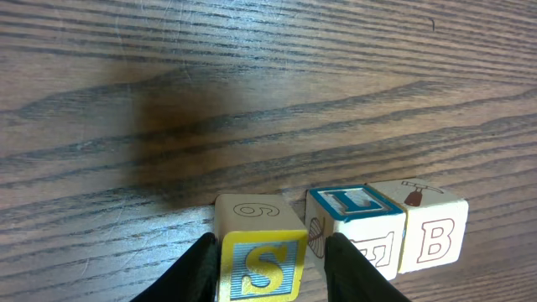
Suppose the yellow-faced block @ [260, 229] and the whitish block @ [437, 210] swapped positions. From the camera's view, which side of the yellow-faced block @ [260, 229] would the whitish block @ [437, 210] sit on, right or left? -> left
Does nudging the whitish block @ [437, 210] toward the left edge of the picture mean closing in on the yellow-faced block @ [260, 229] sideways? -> yes
